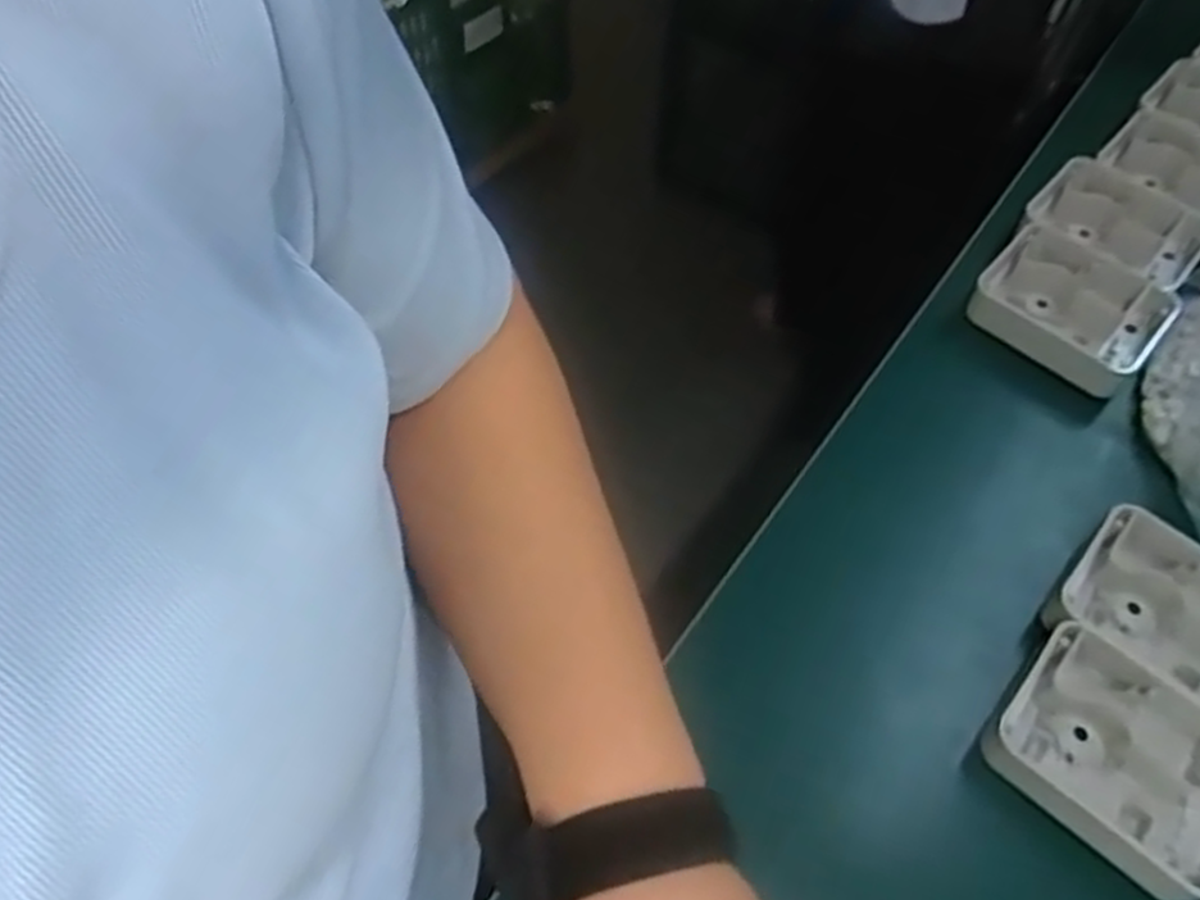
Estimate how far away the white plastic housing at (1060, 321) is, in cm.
74.6
